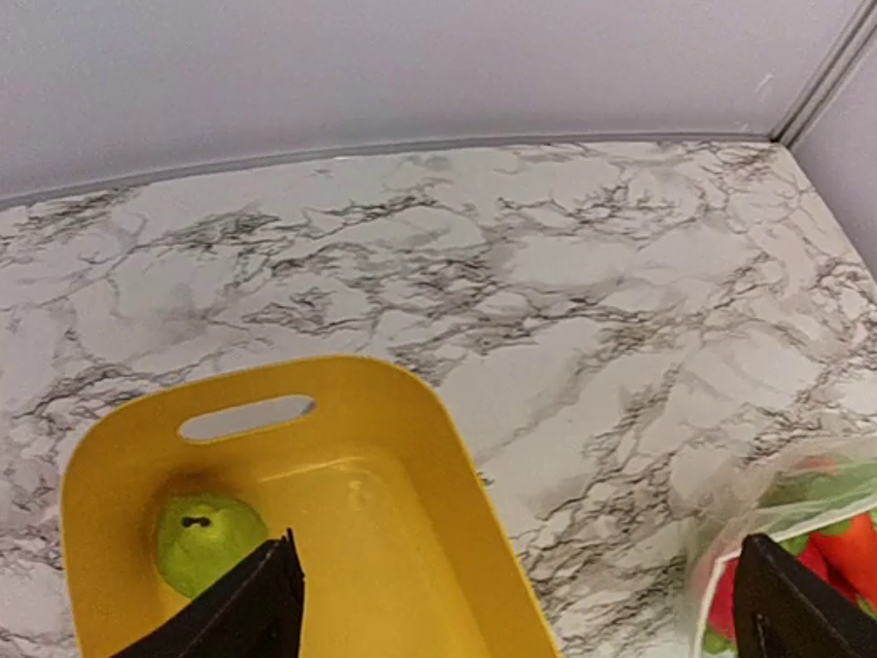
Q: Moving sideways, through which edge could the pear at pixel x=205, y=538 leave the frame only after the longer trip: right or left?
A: Right
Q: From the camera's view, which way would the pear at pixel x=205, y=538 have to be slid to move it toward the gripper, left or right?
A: Right
